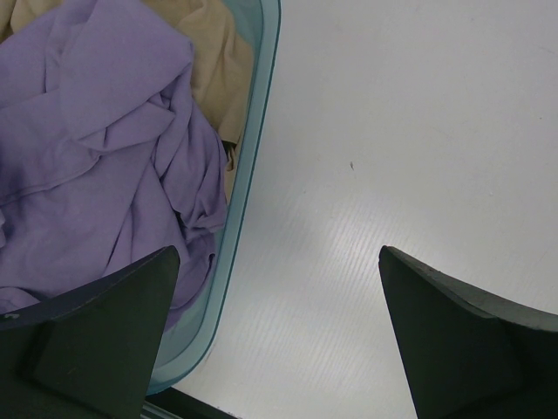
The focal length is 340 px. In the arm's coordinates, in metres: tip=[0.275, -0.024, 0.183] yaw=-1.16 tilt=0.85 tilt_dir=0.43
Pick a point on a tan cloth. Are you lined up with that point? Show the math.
Tan cloth: pixel (223, 58)
Where the gripper would land if lowered straight down: (285, 225)
Gap right in the image ≈ -0.051 m
Gap up in the image ≈ 0.142 m
Image right, in the arm's axes = (cos(yaw), sin(yaw)) = (cos(-1.16), sin(-1.16)) = (0.399, -0.917)
Image up, in the arm's axes = (-sin(yaw), cos(yaw)) = (0.917, 0.399)
Move = gap right × image right + gap up × image up = -0.051 × (0.399, -0.917) + 0.142 × (0.917, 0.399) = (0.110, 0.103) m
Goal = tip + move = (0.275, -0.024) + (0.110, 0.103) = (0.385, 0.079) m
Length of the move = √(0.110² + 0.103²) = 0.151 m
Lined up (within 0.02 m)? 0.151 ≥ 0.02, so no
